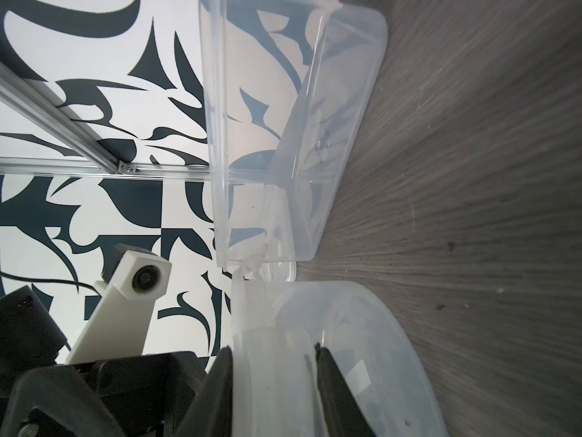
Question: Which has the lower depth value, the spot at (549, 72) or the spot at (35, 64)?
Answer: The spot at (549, 72) is closer.

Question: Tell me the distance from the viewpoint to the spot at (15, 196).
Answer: About 0.604 m from the camera.

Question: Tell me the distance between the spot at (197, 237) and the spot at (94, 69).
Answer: Around 0.435 m, point to point.

